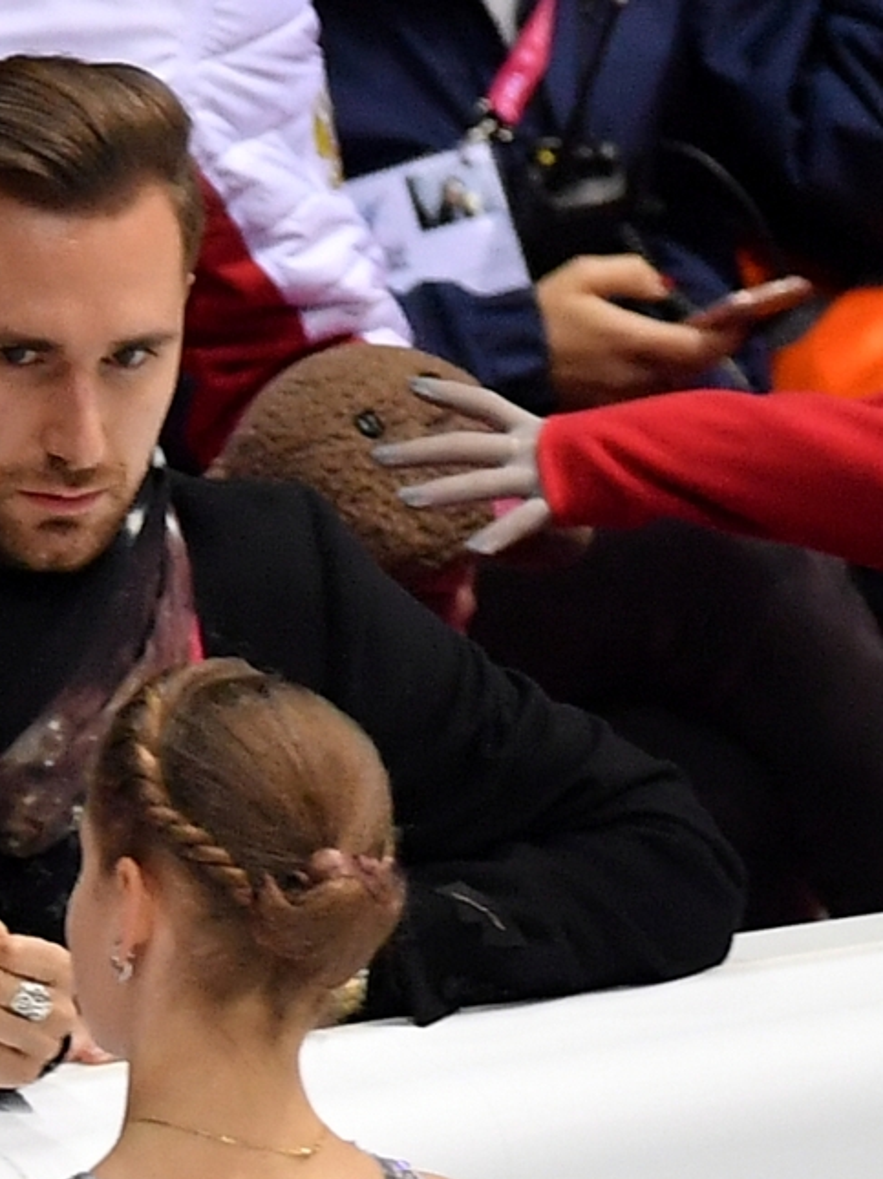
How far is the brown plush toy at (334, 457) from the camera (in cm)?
1990.8
